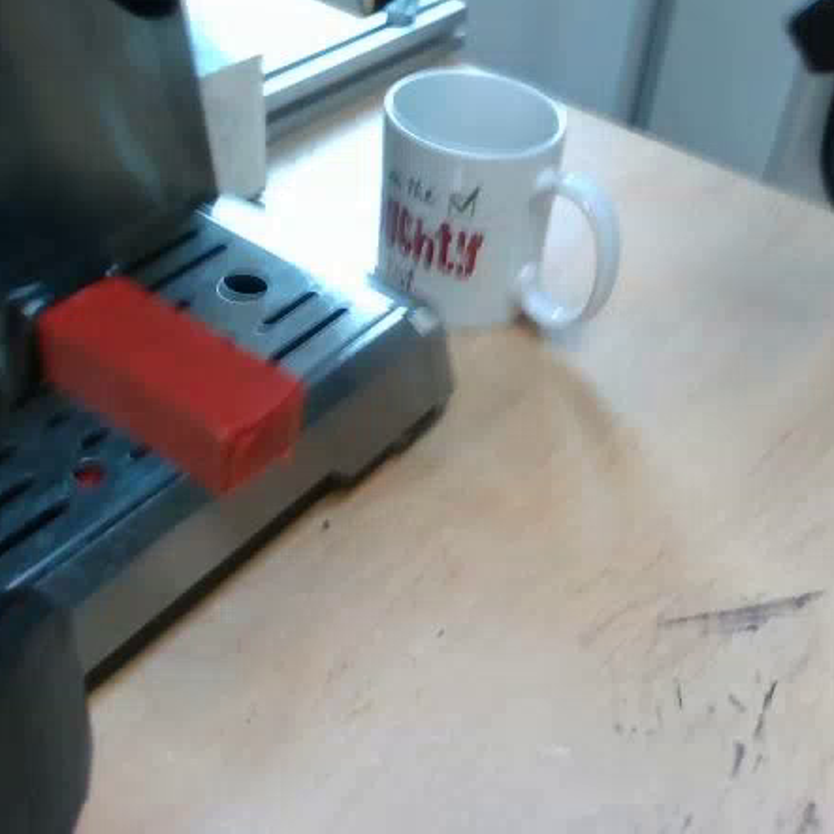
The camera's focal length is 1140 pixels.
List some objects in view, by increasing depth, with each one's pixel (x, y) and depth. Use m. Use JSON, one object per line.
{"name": "red block", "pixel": [219, 411], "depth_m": 0.192}
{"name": "white mug", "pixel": [473, 174], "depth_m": 0.477}

